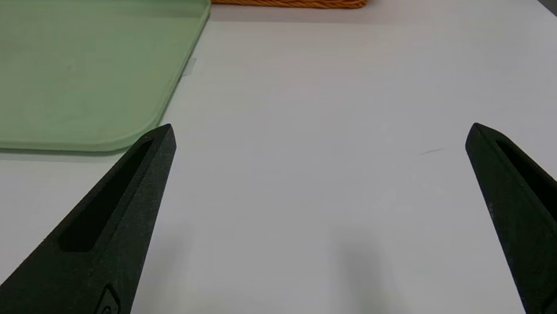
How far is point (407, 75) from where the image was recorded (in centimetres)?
33.8

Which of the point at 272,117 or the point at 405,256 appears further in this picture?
the point at 272,117

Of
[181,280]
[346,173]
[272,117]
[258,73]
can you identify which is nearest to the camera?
[181,280]

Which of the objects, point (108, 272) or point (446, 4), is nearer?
point (108, 272)

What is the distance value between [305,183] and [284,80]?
121mm

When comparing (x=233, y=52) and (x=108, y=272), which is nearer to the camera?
(x=108, y=272)

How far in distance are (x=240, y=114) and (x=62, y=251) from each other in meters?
0.231

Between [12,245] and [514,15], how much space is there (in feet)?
1.716

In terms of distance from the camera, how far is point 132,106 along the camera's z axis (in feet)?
0.992

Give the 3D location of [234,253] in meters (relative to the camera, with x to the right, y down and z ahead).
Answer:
(-0.024, 0.052, 0.208)

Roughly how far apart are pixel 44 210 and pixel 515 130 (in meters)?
0.329

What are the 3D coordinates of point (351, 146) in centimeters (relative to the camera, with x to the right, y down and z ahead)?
(5.2, -0.7, 27.0)

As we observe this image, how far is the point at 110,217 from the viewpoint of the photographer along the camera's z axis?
3.21 inches

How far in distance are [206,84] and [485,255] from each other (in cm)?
24.5

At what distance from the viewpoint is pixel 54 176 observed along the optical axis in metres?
0.251

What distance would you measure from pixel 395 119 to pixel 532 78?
15.0cm

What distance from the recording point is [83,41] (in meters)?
0.383

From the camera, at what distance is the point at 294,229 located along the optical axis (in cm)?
21.9

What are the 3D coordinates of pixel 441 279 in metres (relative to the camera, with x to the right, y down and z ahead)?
(0.084, 0.063, 0.195)

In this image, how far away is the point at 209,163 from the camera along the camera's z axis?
10.17 inches

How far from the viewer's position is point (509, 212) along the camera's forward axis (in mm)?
93

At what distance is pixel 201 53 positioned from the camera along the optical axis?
14.52 inches

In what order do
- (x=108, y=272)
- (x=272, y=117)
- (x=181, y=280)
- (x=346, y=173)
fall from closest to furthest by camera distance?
1. (x=108, y=272)
2. (x=181, y=280)
3. (x=346, y=173)
4. (x=272, y=117)
